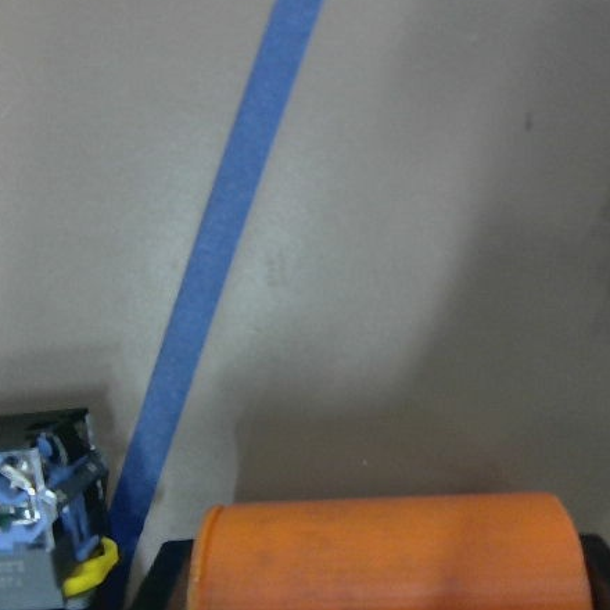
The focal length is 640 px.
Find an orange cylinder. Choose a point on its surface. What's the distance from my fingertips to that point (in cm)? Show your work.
Where the fingertips would meet: at (376, 556), depth ≈ 16.0 cm
Orange cylinder: at (438, 576), depth ≈ 12.7 cm
Ahead = object depth − fingertip depth = 12.7 − 16.0 = -3.3 cm
Right of the fingertips ≈ 1.0 cm
Down from the fingertips ≈ -0.8 cm
Straight-line distance = √(ahead² + right² + down²) = √((-3.3)² + 1.0² + (-0.8)²) = 3.5 cm
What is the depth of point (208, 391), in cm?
16.3
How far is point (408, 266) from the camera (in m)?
0.154
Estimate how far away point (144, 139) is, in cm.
15.1
